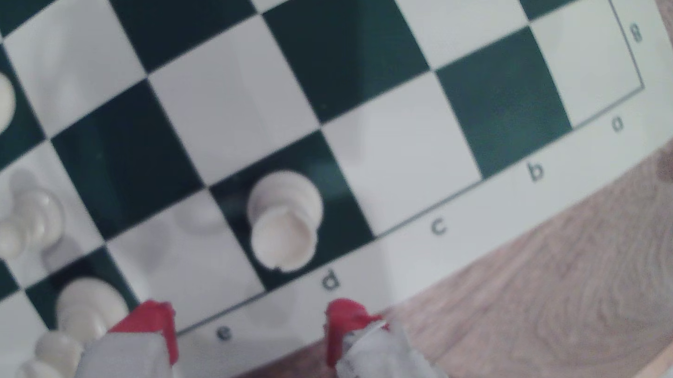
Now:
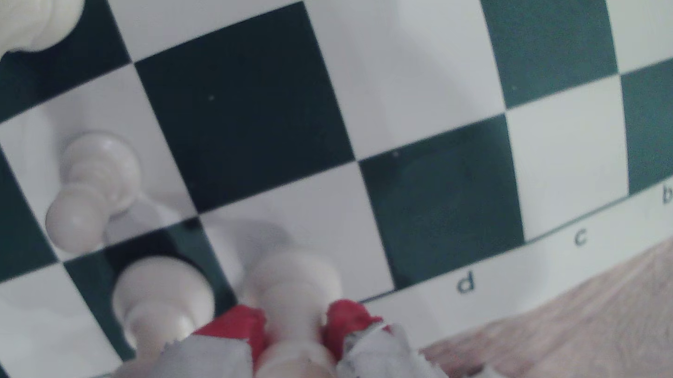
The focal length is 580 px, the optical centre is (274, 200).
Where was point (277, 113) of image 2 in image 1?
[144, 161]
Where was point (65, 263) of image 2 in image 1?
[26, 290]
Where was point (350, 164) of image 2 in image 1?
[202, 190]
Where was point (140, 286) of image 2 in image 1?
[74, 302]
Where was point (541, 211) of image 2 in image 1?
[383, 208]
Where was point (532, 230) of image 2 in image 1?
[380, 225]
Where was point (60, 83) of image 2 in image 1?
[7, 159]
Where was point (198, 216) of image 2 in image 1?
[105, 243]
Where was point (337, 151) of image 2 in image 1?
[190, 182]
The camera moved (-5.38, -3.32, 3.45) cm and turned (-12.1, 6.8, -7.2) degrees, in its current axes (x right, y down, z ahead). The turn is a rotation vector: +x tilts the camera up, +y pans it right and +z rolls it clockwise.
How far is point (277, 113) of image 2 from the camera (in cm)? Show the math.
In image 1: (144, 161)
Lens distortion: small
Corrected for the turn = (144, 161) rotated by (12.1, -6.8, 7.2) degrees = (77, 9)
Disparity in x = 77 − 277 = -200 px
Pixels from centre = 77 − 274 = -197 px
Depth = (focal length × move right − pixels from centre × move ahead) / disparity = (580 × (-5.38) − (-197) × 3.45) / (-200) = (-3120.4 − (-679.65)) / (-200) = -2440.75 / (-200) = 12.2 cm
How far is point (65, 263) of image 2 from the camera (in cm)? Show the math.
In image 1: (26, 290)
Lens distortion: too large to triangulate
Depth by eye ≈ 13.1 cm
